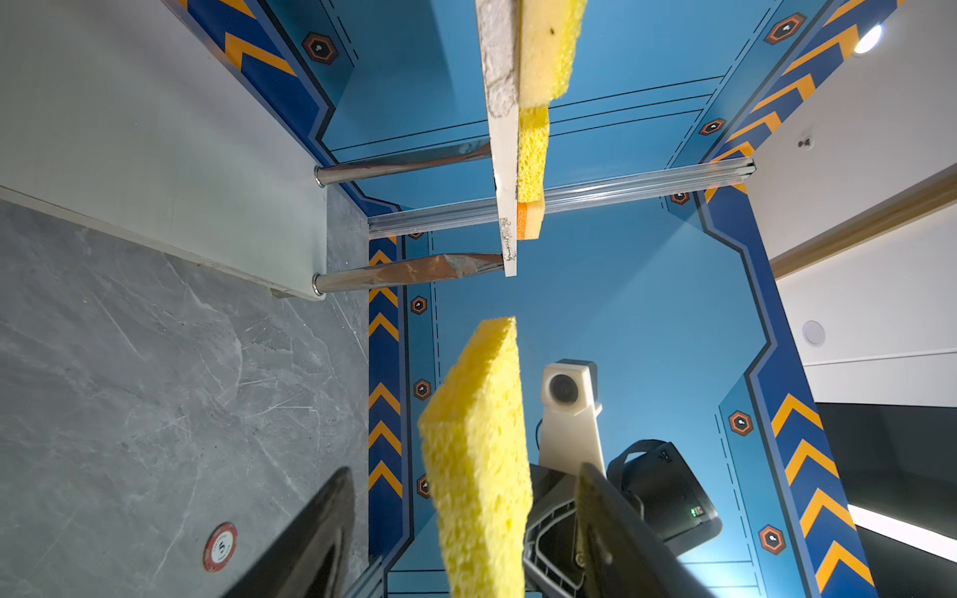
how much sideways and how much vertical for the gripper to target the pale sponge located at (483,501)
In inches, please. Just 0.2in right and 0.4in down.
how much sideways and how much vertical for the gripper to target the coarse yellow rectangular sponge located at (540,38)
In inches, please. Just 1.1in right and 4.3in up.
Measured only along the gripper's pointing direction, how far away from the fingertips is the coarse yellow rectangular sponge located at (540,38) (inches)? Roughly 3.3in ahead of the tips.
